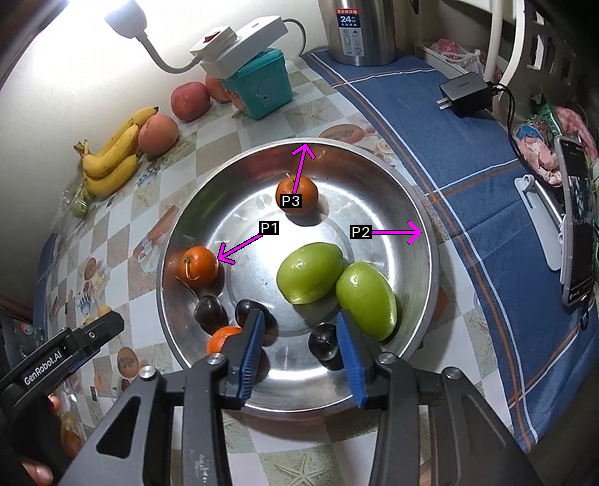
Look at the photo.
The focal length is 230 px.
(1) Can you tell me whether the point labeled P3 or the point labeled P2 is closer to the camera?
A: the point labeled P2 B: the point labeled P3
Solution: A: the point labeled P2
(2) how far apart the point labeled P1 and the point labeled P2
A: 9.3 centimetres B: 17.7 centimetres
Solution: B: 17.7 centimetres
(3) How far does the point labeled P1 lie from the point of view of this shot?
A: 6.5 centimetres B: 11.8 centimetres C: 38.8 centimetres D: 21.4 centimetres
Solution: D: 21.4 centimetres
